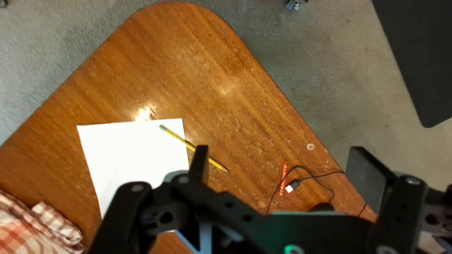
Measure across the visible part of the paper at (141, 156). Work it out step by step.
Actual span: about 22.6 cm
Opposite edges: (89, 171), (187, 144)
Span in pixels = sqrt((187 - 89)^2 + (171 - 144)^2) = 102 px
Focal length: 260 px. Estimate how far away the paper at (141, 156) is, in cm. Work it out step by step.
Distance = focal length * actual span / span in pixels = 260 * 22.6 / 102 = 57.6 cm
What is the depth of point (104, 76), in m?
0.499
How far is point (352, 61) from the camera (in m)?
1.210
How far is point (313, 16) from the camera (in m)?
1.151
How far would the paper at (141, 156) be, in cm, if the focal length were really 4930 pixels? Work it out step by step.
Distance = focal length * actual span / span in pixels = 4930 * 22.6 / 102 = 1092.3 cm
